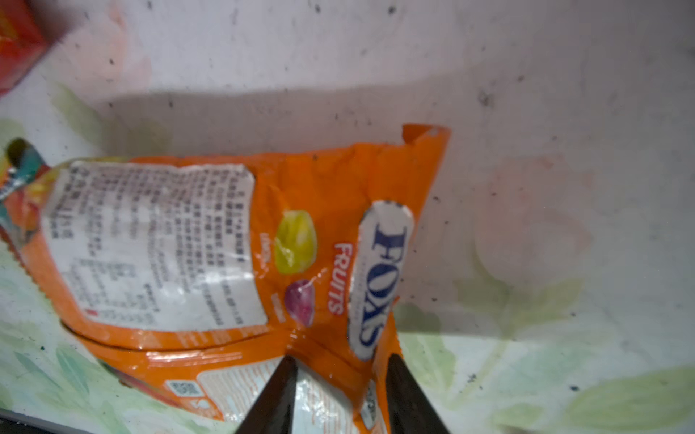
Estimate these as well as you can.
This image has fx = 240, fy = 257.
Q1. What's the difference between how far the spot at pixel (235,144) is and how far the spot at pixel (58,227) is from the camera (centimetres)?
A1. 2.7

Q2. What's the difference between how far the spot at pixel (65,408) is and how far the spot at pixel (397,79) is from the camera (centimetres)?
A2. 16.6

Q3. Is the spot at pixel (586,275) nearer than 3 cm to the camera or not? (Y/N)
A3. N

Q4. Report the depth value at the spot at pixel (252,41). (in centimetres)
A4. 7.4

